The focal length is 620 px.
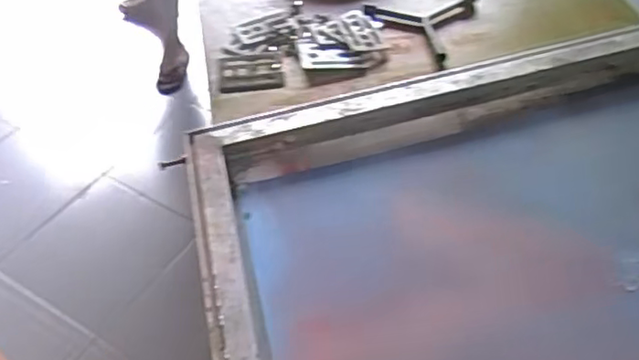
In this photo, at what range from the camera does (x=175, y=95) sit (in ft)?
7.438

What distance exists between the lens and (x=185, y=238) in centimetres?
190.3

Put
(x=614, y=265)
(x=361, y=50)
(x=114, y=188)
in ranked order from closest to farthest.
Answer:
(x=614, y=265), (x=361, y=50), (x=114, y=188)

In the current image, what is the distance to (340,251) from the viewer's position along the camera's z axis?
583mm

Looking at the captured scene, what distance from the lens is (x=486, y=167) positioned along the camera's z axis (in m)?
0.600

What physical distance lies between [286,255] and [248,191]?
0.284 ft

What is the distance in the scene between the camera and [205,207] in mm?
599

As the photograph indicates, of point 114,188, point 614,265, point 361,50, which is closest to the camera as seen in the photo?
point 614,265

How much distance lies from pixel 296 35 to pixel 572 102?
0.358 meters

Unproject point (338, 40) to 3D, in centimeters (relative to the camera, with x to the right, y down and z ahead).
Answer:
(2.5, -18.1, 80.8)

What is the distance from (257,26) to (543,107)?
390mm

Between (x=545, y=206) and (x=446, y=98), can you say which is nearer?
(x=545, y=206)

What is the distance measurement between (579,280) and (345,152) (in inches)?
10.79

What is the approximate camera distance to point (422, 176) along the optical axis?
608mm

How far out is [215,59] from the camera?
0.782m

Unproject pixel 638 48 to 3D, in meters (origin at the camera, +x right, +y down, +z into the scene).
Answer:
(0.360, -0.148, 0.687)

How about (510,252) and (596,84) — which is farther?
(596,84)

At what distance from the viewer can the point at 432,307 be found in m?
0.532

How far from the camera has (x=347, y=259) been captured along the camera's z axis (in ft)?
1.898

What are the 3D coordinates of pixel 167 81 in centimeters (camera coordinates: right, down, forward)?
(-54.6, -35.4, 227.0)

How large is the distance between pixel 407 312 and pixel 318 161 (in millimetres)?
210

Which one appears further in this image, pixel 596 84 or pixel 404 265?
pixel 596 84

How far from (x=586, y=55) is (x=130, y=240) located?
1.572m
